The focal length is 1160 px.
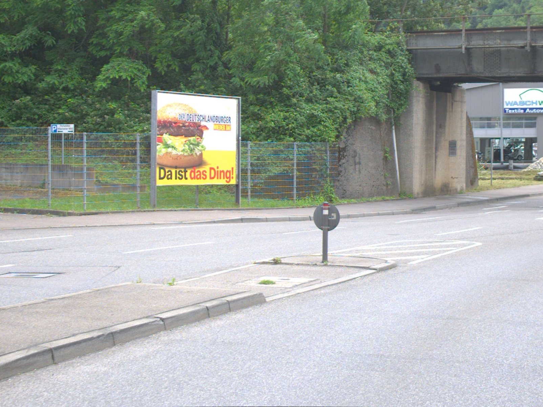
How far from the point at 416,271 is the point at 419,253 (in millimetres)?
3358

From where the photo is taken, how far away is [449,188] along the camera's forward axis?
4576 cm

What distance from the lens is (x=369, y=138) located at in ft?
135

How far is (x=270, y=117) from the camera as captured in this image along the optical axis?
4060 centimetres

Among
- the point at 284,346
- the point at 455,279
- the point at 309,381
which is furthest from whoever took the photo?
the point at 455,279

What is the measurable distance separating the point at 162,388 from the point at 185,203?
26252 millimetres

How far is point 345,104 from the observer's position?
131 feet

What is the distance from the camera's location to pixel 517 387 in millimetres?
8640

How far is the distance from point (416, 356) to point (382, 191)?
104 ft

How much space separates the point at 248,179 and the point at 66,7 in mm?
11564

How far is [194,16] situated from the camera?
4138cm

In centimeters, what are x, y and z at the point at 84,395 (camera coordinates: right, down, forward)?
(-128, 130, 792)

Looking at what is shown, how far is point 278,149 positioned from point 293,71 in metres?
2.87

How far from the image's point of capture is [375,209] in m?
36.8

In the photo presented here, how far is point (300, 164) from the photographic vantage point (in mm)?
39003

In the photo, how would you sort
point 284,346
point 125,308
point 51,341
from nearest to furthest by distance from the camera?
point 51,341 → point 284,346 → point 125,308

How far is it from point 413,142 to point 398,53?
336 centimetres

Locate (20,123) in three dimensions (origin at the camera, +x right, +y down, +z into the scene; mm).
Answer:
(-8909, -2806, 41192)

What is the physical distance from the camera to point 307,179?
3893cm

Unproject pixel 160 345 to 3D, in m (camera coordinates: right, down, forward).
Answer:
(-0.97, 1.24, 10.19)

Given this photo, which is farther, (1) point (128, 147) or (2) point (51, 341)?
(1) point (128, 147)

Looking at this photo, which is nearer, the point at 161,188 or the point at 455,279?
the point at 455,279

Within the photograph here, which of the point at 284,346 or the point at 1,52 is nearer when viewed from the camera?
the point at 284,346
